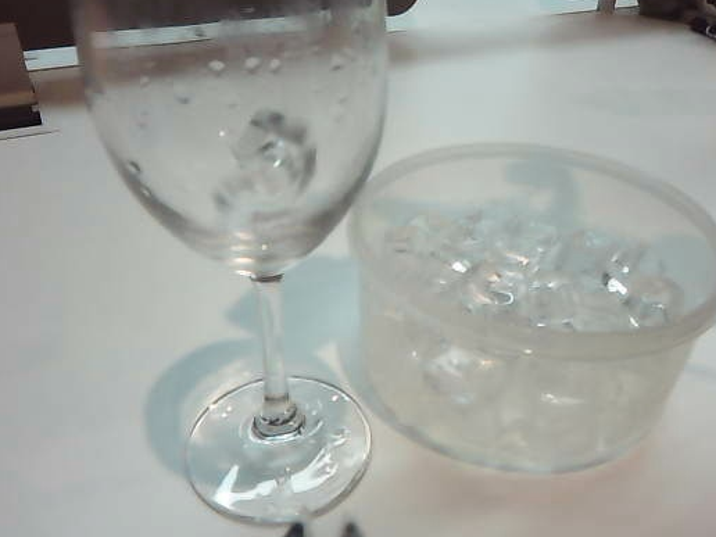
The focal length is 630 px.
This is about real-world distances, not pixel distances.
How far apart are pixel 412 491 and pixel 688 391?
0.141 metres

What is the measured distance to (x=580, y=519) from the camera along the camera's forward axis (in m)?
0.228

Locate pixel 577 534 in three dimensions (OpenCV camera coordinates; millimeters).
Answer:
(80, 97, 223)

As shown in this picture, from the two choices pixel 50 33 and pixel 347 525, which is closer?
pixel 347 525

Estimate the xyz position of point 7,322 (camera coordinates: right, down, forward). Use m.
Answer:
(-0.172, 0.027, 0.318)

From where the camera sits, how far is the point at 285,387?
0.237m

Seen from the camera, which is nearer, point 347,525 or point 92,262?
point 347,525

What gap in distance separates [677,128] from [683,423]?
0.355m

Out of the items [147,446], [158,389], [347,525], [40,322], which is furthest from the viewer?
[40,322]

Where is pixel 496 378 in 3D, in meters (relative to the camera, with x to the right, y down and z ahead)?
(0.054, 0.043, 0.241)

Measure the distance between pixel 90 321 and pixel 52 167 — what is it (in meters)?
0.185

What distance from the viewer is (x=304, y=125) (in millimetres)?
158

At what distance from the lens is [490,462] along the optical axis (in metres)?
0.250

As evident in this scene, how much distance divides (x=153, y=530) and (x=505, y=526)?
0.417ft

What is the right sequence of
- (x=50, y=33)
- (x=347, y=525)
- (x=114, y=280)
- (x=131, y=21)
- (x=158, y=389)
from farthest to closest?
(x=50, y=33) → (x=114, y=280) → (x=158, y=389) → (x=347, y=525) → (x=131, y=21)

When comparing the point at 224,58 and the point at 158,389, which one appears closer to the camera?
the point at 224,58

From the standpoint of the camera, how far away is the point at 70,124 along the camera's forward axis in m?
0.514

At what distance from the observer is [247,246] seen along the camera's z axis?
0.576 ft

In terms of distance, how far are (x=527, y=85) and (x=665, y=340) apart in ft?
1.468

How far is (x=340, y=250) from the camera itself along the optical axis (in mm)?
375

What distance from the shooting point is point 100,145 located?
0.485 metres

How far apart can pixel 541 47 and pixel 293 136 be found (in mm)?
639

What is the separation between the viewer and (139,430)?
26.3 centimetres
